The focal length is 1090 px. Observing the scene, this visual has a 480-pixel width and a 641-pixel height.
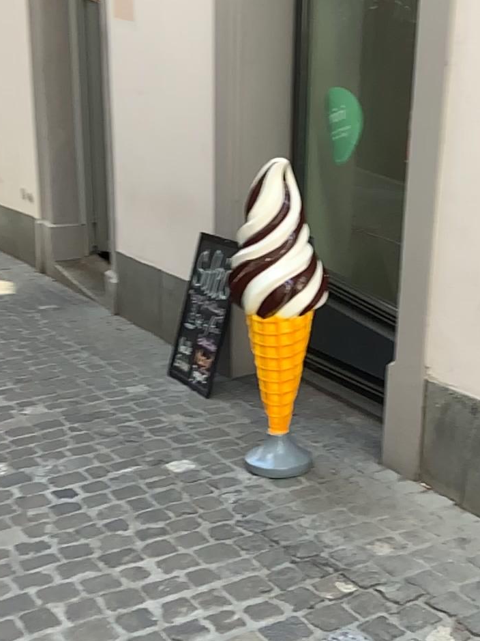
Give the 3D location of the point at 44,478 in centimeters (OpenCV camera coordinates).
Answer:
(-61, 49, 339)

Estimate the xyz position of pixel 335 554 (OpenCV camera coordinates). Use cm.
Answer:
(25, 61, 280)

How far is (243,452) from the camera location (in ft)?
11.6

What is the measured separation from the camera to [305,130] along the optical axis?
425 centimetres

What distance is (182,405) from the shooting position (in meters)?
4.02

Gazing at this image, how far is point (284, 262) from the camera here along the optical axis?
10.3 feet

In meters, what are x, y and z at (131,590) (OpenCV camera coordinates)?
(-0.27, 0.66, 2.66)

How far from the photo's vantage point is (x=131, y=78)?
5.04 m

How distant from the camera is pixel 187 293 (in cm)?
433

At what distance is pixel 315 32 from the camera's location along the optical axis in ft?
13.7

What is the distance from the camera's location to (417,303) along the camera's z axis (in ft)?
10.3

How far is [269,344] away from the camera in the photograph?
10.6 ft
